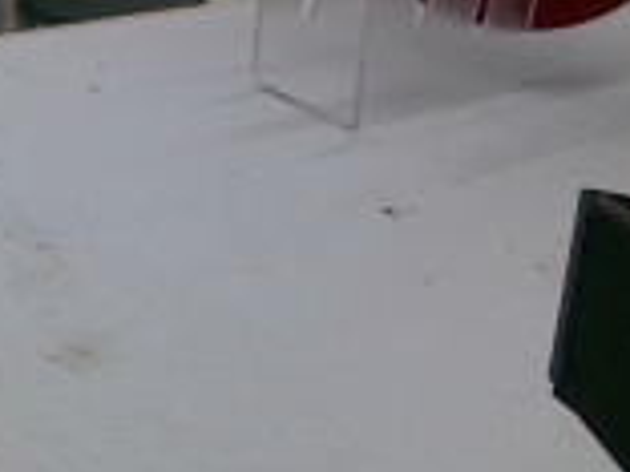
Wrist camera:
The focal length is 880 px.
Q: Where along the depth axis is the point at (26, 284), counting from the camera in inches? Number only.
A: 9.1
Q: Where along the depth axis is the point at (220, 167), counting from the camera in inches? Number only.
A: 12.4
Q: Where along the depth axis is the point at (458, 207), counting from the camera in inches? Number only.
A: 12.1
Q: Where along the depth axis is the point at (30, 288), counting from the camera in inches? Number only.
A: 9.1
